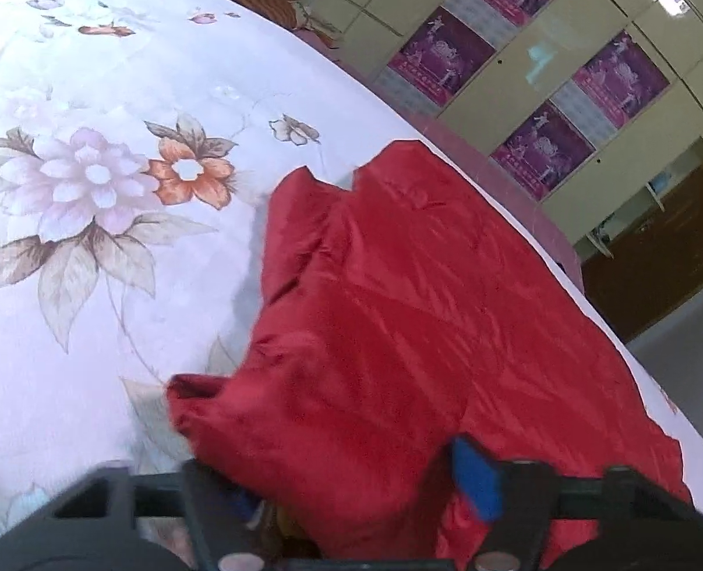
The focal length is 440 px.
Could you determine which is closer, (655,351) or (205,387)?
(205,387)

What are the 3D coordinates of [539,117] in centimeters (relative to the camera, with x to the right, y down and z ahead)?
(93.5, -88.1, 196.0)

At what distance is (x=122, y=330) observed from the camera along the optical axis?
135mm

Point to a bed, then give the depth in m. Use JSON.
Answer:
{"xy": [60, 304], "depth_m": 0.125}

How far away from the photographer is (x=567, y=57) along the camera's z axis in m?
1.755

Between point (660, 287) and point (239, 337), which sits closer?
point (239, 337)

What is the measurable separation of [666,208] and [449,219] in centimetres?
287.1

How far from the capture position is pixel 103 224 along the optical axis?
157 mm

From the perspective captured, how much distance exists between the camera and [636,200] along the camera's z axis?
2.326m

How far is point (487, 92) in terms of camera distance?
197.5cm

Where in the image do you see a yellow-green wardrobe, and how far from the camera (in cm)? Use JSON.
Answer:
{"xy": [689, 60], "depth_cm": 148.1}

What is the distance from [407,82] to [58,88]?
2144 mm

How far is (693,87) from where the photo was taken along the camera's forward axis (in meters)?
1.547

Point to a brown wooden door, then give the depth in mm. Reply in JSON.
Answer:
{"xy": [689, 233], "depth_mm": 2306}

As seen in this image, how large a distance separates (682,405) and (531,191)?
1698 millimetres

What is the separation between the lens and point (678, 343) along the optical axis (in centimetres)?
246.9

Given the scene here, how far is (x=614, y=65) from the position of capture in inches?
66.08

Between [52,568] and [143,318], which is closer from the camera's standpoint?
[52,568]

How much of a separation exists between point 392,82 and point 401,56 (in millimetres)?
150

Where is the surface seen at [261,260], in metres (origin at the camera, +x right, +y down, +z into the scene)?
(-0.042, -0.012, 0.200)
